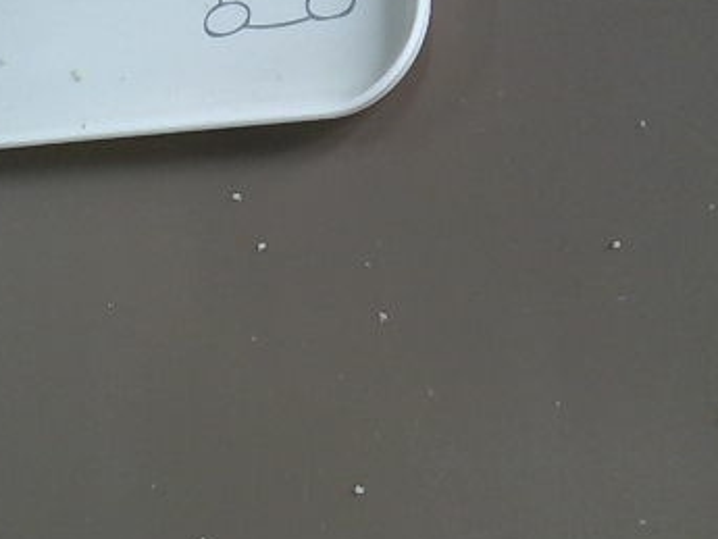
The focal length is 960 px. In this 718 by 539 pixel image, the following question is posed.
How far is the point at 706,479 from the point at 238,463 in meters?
0.147

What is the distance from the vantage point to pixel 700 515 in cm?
26.7

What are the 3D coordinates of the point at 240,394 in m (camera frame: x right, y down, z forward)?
(-0.041, 0.043, 0.330)

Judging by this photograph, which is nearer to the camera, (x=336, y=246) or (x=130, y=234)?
(x=336, y=246)

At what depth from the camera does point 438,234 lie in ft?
0.994

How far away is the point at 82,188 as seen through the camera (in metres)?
0.366

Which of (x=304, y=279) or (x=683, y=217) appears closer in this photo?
(x=683, y=217)

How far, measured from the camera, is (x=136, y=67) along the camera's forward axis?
1.165 feet

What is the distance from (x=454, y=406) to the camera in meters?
0.298

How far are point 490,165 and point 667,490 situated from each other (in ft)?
0.341

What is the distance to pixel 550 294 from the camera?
28.7 centimetres

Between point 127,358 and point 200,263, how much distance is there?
0.155ft

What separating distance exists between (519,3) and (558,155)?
0.049m

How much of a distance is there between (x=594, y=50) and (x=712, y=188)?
0.170ft

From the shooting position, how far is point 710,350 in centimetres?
26.8

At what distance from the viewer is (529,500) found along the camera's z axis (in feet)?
0.939

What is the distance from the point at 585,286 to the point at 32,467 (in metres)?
0.222

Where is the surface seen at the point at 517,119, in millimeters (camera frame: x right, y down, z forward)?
(47, -45, 294)

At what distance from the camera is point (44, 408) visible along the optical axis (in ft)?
1.207

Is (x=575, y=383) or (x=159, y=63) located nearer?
(x=575, y=383)

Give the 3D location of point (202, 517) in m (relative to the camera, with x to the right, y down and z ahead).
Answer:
(-0.054, 0.086, 0.334)

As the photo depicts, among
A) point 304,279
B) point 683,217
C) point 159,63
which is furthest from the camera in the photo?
point 159,63

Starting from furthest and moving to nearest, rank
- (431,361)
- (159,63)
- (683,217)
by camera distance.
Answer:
(159,63)
(431,361)
(683,217)
